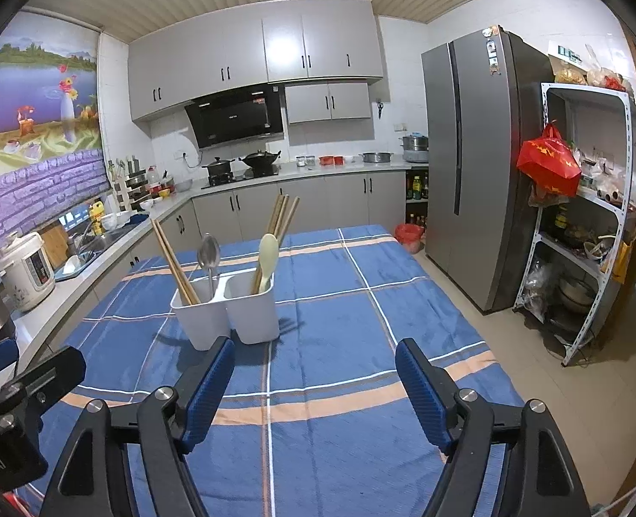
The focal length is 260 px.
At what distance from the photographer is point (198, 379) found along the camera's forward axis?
0.079 meters

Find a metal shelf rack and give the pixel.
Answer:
[588,231]

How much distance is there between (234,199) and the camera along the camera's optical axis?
2174 mm

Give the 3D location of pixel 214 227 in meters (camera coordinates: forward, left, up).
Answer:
(2.251, 0.936, 0.290)

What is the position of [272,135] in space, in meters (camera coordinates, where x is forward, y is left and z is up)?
(2.459, 0.461, 1.261)

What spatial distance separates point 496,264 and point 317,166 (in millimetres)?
1845

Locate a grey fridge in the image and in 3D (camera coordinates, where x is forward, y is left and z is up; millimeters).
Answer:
(482, 167), at (1249, -956, 541)

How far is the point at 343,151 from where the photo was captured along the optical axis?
262.1 cm

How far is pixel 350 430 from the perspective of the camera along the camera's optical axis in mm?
242

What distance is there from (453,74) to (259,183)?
1.752m

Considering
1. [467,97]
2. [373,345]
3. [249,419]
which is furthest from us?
[467,97]

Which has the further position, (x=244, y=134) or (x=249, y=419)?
(x=244, y=134)

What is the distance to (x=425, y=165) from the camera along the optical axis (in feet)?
7.509

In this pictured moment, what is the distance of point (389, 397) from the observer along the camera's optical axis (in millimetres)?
274

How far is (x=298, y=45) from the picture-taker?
1.785 m

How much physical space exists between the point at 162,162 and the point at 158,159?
0.063 meters

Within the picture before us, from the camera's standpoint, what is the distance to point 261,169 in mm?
2340

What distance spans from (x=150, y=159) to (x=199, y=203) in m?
0.931
